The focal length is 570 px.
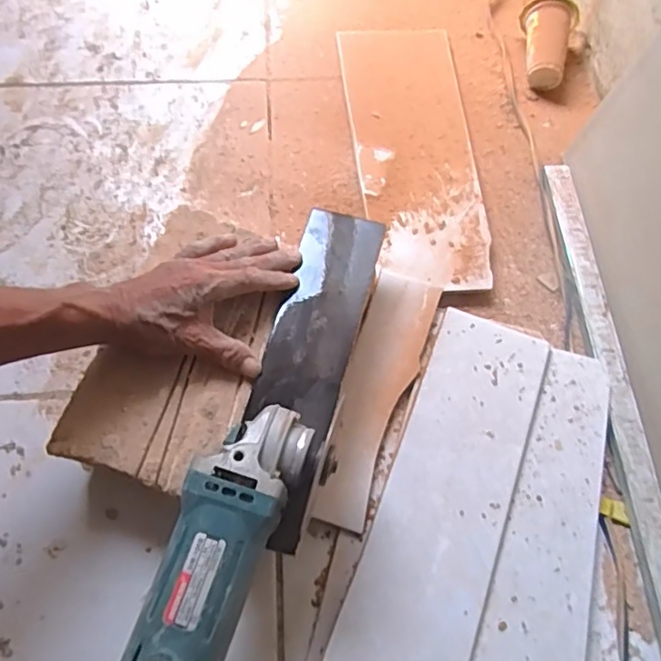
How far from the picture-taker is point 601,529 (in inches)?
19.70

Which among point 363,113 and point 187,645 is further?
point 363,113

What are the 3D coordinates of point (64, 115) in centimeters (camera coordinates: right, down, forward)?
(-32.0, -25.9, 69.6)

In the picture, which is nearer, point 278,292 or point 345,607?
point 345,607

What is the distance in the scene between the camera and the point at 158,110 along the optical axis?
70.8cm

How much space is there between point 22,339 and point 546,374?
1.425 feet

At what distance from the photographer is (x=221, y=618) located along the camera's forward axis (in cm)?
33.7

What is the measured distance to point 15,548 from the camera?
0.486 metres

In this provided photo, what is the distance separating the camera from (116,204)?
642 millimetres

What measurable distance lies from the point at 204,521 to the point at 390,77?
0.601 metres

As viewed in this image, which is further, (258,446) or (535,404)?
(535,404)

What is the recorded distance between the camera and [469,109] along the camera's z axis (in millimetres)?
713

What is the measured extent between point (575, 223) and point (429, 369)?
25.5 centimetres

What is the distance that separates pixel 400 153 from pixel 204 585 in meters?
0.509

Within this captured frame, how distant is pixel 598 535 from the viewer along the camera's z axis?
1.638 ft

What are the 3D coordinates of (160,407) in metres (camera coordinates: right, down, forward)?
(-0.137, 0.063, 0.463)

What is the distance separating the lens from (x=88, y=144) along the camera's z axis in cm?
67.9

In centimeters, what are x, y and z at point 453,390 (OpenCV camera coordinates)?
(11.2, 5.5, 51.7)

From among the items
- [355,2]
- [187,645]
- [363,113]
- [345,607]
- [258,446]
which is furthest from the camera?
[355,2]

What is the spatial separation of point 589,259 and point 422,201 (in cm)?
18.8

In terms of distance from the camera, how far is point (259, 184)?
2.167 ft

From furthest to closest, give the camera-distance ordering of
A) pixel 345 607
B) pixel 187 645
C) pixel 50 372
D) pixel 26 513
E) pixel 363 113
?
pixel 363 113
pixel 50 372
pixel 26 513
pixel 345 607
pixel 187 645

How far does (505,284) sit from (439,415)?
0.600 feet
